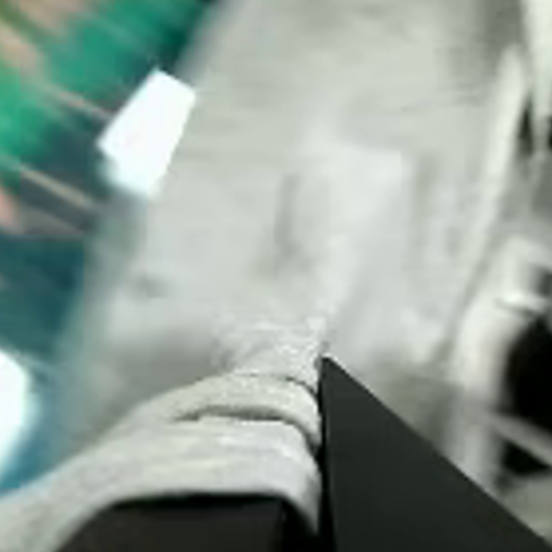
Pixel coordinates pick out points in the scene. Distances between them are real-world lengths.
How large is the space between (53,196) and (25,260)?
64 millimetres

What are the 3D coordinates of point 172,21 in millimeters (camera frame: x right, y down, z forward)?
(-98, -242, 905)

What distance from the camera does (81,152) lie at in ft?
2.532

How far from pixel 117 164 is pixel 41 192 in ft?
0.236

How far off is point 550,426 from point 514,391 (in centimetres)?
4.0

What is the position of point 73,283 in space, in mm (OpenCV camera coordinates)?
(-148, 6, 702)

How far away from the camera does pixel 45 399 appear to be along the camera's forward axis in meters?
0.646

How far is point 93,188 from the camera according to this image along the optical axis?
29.85 inches

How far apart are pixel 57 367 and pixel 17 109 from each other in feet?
0.763

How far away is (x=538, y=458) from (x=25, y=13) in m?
0.572

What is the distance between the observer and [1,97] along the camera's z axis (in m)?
0.771

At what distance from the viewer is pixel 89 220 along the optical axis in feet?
2.424

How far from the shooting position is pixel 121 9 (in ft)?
2.910

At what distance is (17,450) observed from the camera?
0.619 meters

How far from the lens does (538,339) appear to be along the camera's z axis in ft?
2.482

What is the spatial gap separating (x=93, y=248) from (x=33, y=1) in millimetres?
263

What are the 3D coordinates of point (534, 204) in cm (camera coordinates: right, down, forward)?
(27.2, -7.5, 99.7)

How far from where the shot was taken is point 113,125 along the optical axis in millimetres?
796
